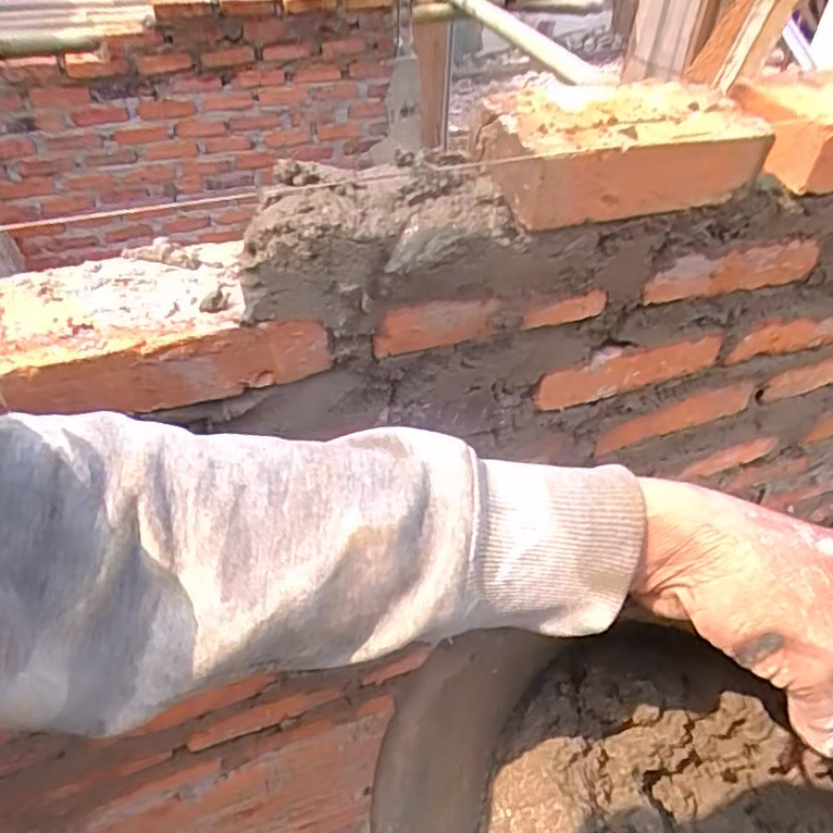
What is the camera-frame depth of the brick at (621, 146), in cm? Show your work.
Edge pixels: (481, 160), (764, 122)
Actual span parallel to the image plane ~ 15.8 cm
Span in the image = sqrt((764 - 481)**2 + (160 - 122)**2) = 286 px
Focal length ~ 670 px
Distance = focal length * actual span / span in the image = 670 * 15.8 / 286 = 37.0 cm
